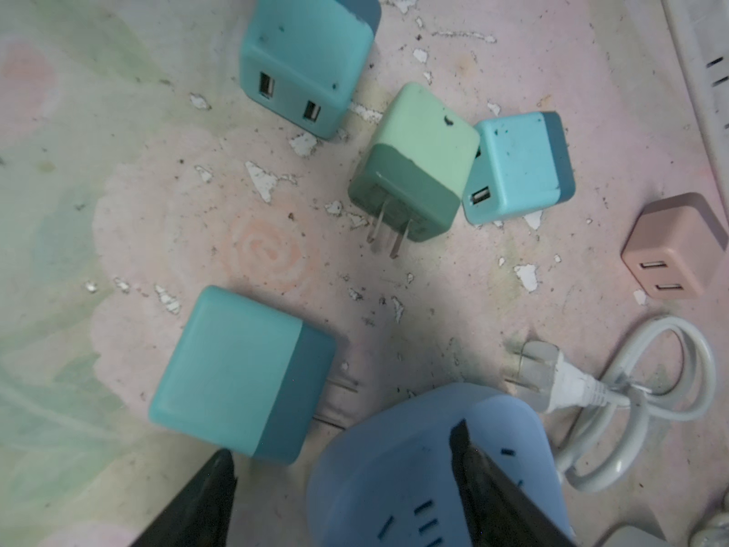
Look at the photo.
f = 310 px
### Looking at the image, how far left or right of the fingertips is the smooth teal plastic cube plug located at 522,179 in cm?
7.7 to the right

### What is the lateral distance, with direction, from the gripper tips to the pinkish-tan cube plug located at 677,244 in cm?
18.4 to the right

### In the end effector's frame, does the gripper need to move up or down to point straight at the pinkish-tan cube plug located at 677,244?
up

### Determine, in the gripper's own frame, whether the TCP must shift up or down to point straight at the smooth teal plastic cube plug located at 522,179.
up

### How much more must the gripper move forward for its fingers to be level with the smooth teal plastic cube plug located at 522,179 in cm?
7.5

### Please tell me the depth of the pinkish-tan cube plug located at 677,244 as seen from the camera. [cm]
16.9

